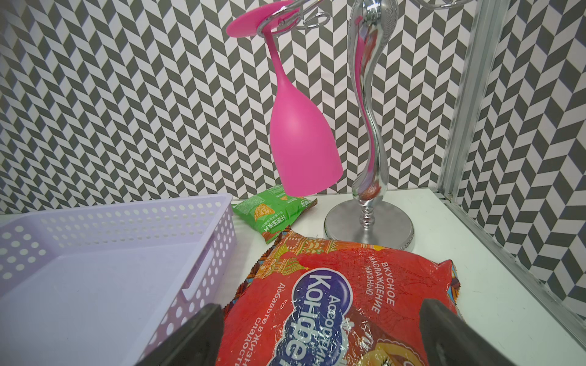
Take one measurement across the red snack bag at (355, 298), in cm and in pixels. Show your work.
True size ~ 23.0 cm
Edges: (238, 298), (454, 298)
Apparent size = 454 - 238 = 216 px
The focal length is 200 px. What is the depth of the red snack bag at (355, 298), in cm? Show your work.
Distance = focal length * true size / apparent size = 200 * 23.0 / 216 = 21.3 cm
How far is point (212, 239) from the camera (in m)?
0.246
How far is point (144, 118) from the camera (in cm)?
42.0
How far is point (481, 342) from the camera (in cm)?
6.5
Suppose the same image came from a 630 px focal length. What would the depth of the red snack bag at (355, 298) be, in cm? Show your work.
Distance = focal length * true size / apparent size = 630 * 23.0 / 216 = 67.1 cm
